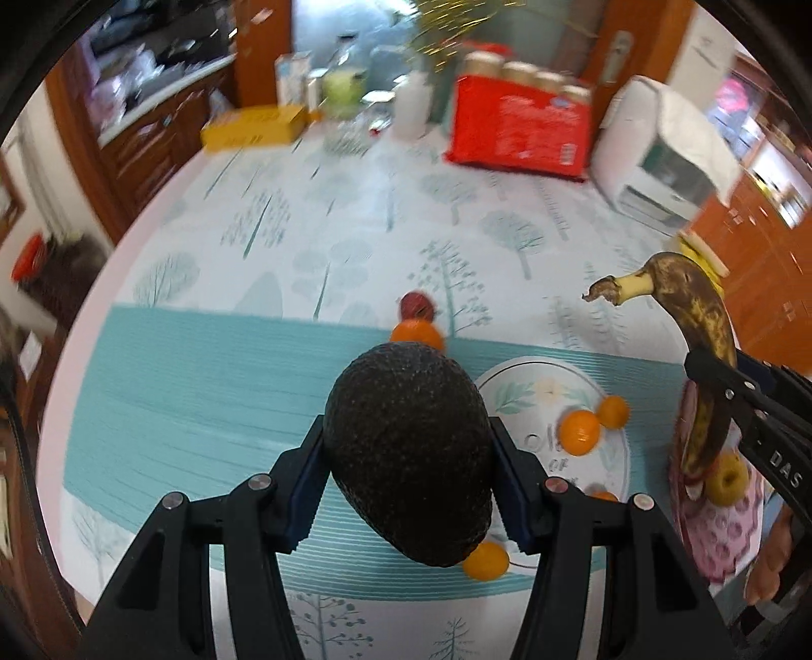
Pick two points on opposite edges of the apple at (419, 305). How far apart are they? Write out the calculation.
Actual span ≈ 3.0 cm
Opposite edges: (400, 304), (434, 307)
Span in pixels = √((434 - 400)² + (307 - 304)²) = 34 px
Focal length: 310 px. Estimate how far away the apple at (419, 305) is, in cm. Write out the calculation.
Depth = focal length × actual span / span in pixels = 310 × 3.0 / 34 = 27.4 cm
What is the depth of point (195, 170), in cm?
38.1
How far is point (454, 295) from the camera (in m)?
0.307
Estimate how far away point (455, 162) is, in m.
0.431
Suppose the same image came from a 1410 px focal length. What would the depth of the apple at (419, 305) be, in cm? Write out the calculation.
Depth = focal length × actual span / span in pixels = 1410 × 3.0 / 34 = 124.4 cm
